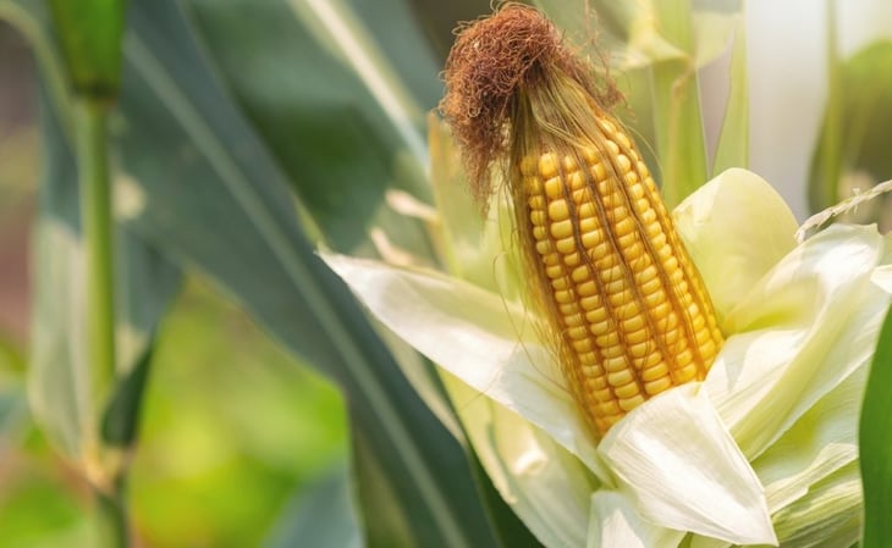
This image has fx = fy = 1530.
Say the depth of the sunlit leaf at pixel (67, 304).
30.0 inches
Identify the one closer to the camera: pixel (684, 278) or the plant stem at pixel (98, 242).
pixel (684, 278)
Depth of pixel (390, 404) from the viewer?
23.2 inches
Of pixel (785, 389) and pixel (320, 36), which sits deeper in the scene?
pixel (320, 36)
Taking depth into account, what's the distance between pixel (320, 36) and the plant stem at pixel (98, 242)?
5.1 inches
